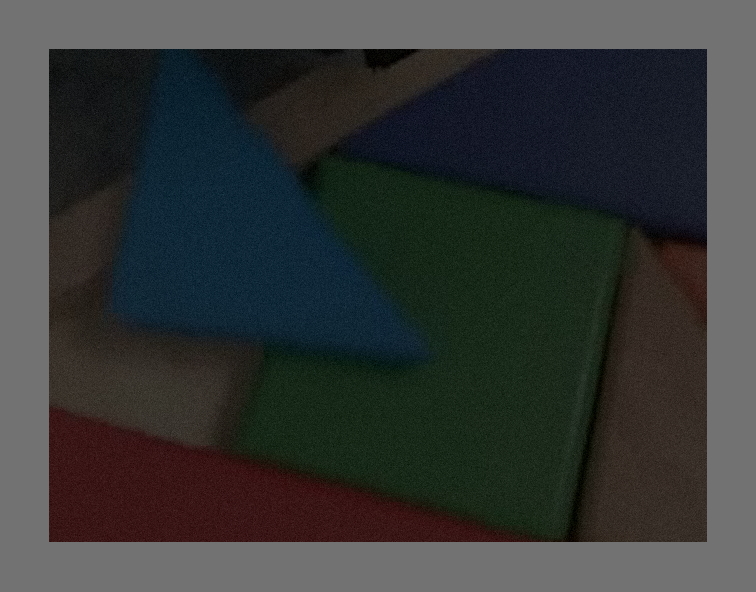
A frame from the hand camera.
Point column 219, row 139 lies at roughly 12cm from the camera.
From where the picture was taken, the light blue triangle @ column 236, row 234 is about 12cm away.
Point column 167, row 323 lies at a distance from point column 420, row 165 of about 4cm.
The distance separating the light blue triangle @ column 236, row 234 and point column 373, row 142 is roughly 2cm.
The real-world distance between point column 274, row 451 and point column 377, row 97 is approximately 4cm.
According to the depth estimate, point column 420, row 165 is 13cm from the camera.
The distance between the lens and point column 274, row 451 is 12cm.
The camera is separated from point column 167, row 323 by 12cm.
